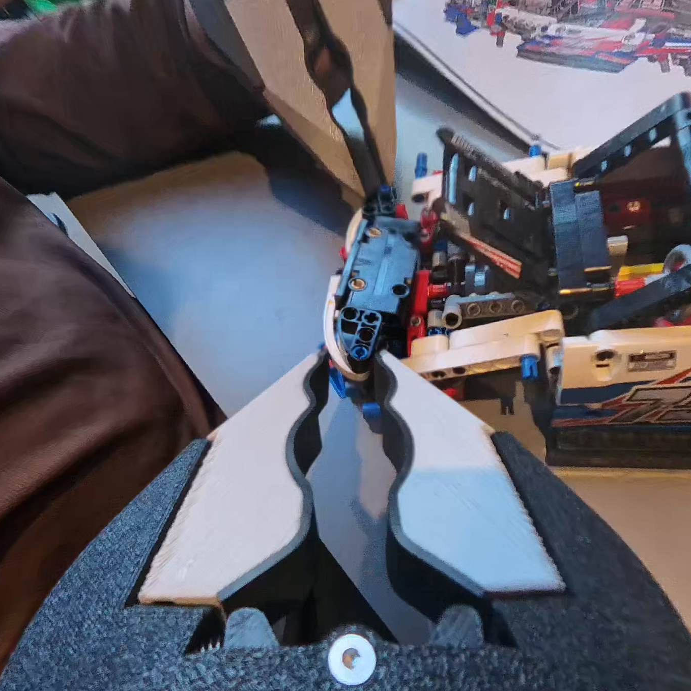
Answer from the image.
d_depth(point (x=97, y=168), point (x=148, y=598)) = 30.6 cm
larger camera distance point (x=436, y=241) or point (x=110, y=120) = point (x=110, y=120)
greater camera distance (point (x=284, y=103), point (x=140, y=323)) = point (x=140, y=323)
estimated depth of point (x=253, y=266) = 27.3 cm
